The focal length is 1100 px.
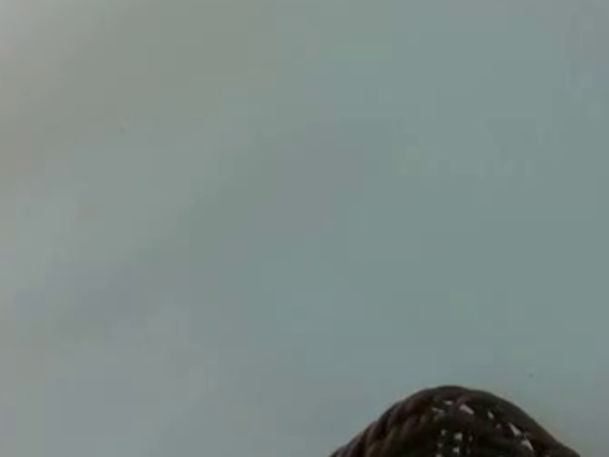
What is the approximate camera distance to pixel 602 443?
441mm

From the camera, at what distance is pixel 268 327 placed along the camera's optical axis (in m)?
0.486

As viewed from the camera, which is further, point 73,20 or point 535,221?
point 73,20

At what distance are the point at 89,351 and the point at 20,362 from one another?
2.9 cm

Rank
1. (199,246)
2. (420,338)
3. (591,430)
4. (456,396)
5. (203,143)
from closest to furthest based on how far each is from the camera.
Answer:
(456,396), (591,430), (420,338), (199,246), (203,143)

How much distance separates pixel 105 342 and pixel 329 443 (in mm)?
111

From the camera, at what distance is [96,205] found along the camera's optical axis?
53.2cm

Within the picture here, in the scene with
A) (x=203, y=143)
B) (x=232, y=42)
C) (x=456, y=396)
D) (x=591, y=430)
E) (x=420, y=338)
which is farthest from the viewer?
(x=232, y=42)

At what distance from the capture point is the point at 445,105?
0.549 meters

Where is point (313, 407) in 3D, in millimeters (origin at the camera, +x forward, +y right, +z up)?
(462, 4, -75)

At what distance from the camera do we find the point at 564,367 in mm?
462

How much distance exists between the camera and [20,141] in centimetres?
55.8

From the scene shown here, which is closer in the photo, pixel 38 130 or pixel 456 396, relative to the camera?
pixel 456 396

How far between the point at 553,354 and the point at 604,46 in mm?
184

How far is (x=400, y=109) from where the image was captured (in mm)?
550

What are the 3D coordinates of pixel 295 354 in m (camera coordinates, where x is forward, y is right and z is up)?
(0.477, -0.004, -0.055)

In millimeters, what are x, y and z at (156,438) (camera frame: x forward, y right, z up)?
(461, -61, -87)

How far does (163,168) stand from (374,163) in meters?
0.102

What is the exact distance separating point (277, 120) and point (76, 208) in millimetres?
106

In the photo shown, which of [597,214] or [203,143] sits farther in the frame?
[203,143]

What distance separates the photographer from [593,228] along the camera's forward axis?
1.642 feet

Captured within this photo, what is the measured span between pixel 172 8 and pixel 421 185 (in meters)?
0.178

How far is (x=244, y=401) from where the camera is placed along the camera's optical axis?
0.467 metres
